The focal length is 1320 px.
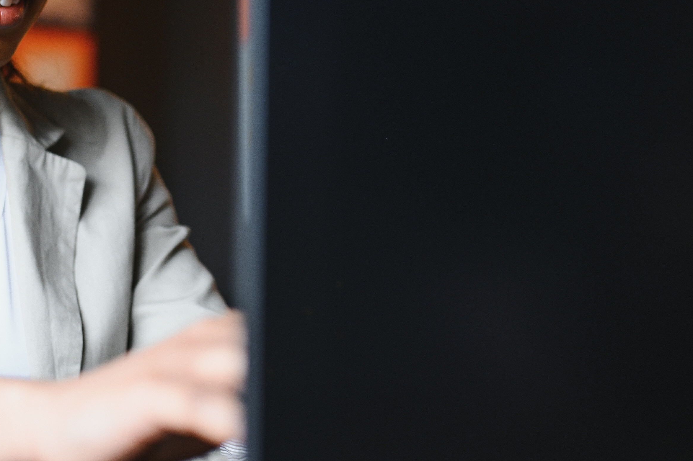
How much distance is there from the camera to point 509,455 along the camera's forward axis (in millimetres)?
516

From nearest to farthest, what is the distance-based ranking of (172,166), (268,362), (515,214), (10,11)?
(268,362), (515,214), (10,11), (172,166)

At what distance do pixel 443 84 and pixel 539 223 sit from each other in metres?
0.07

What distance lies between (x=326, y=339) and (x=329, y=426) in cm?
3

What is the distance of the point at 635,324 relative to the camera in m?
0.57

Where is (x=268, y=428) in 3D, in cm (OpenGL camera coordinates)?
(-3, -6, -43)

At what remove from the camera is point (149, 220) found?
51.2 inches

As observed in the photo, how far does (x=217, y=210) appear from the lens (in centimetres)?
770

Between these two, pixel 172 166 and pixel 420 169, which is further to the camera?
pixel 172 166

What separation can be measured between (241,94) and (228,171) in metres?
7.30

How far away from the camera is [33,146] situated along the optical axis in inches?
47.8

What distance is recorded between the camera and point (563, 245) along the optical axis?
540 millimetres

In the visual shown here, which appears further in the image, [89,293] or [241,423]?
[89,293]

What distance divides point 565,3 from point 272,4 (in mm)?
165

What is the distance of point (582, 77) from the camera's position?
21.7 inches

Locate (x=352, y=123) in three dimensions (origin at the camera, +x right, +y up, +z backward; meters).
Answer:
(0.00, 0.04, -0.45)

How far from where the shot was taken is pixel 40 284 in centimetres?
114

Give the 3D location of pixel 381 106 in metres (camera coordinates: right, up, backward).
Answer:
(0.01, 0.04, -0.47)

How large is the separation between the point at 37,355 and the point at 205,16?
698 centimetres

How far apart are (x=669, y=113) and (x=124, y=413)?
268 mm

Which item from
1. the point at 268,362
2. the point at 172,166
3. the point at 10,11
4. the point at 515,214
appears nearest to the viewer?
the point at 268,362

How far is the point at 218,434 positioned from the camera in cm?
52

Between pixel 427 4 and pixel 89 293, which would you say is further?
pixel 89 293
